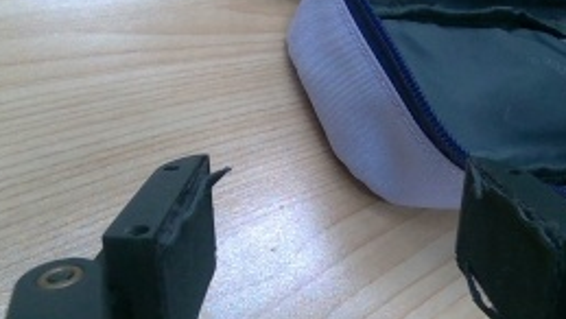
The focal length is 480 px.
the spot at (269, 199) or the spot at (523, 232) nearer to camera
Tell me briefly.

the spot at (523, 232)

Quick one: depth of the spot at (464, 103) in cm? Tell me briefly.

Close to 19.8 cm.

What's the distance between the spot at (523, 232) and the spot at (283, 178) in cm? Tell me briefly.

Straight line: 9.4 cm.

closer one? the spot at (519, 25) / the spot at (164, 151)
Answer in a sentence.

The spot at (164, 151) is nearer.

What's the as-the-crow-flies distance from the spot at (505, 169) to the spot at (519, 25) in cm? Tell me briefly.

Best guess: 18.1 cm.

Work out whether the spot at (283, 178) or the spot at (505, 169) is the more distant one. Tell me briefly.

Farther: the spot at (283, 178)

